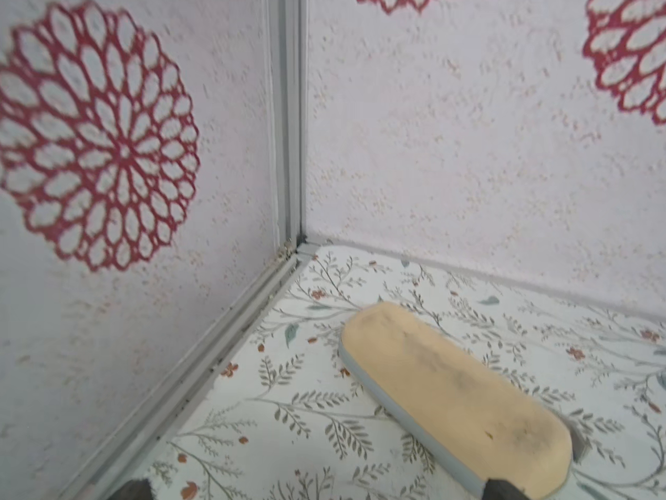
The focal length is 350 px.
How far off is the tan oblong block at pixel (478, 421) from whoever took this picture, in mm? 233 millimetres
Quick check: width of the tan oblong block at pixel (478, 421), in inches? 2.8 inches
